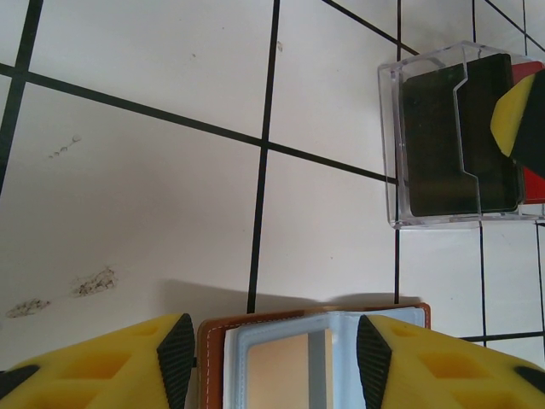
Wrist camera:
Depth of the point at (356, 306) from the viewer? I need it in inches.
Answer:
7 in or so.
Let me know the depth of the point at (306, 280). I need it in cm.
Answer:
I'd say 17 cm.
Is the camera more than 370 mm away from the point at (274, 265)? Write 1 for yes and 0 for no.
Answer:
0
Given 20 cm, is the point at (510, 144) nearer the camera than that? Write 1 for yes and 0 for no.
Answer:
1
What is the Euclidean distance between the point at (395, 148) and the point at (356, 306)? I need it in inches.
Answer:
Looks like 4 in.
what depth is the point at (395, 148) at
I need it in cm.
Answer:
Its depth is about 22 cm.
